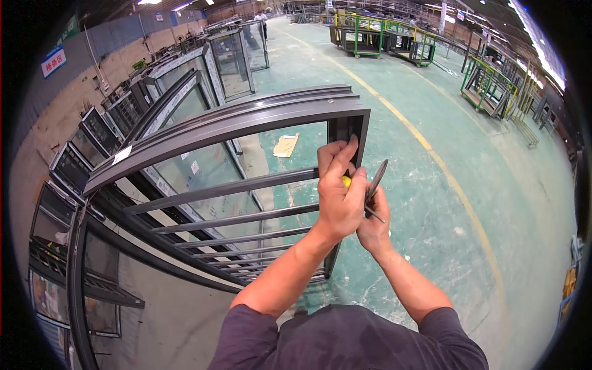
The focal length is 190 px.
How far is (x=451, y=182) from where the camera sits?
5.469ft

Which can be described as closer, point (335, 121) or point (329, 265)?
point (335, 121)

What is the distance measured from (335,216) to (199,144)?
21.5 cm

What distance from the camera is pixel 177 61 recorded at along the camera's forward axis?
927mm

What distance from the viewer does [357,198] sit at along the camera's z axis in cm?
25.8

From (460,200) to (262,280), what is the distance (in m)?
2.264

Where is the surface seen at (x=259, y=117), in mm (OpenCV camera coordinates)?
(-54, -101, 233)

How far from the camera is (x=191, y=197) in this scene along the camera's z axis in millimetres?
361

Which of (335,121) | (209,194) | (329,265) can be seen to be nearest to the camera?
(335,121)

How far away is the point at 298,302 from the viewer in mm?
1252

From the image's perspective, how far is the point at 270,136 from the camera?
2226 millimetres

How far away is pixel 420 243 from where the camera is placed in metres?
1.424

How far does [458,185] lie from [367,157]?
3.969ft

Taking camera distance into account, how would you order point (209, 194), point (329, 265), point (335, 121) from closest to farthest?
point (335, 121) → point (209, 194) → point (329, 265)

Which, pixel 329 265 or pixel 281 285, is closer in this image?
pixel 281 285

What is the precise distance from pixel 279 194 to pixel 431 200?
1.548 meters

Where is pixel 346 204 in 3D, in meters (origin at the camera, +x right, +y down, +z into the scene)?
(0.065, 0.015, 0.257)

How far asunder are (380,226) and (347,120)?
0.202 metres

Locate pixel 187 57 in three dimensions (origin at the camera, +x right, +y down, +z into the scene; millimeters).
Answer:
(-865, -1050, 979)

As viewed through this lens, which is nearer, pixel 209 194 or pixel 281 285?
pixel 281 285

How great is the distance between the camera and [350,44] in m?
3.408

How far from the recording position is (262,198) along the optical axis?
169.4 centimetres

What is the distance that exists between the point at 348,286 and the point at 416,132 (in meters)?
1.928
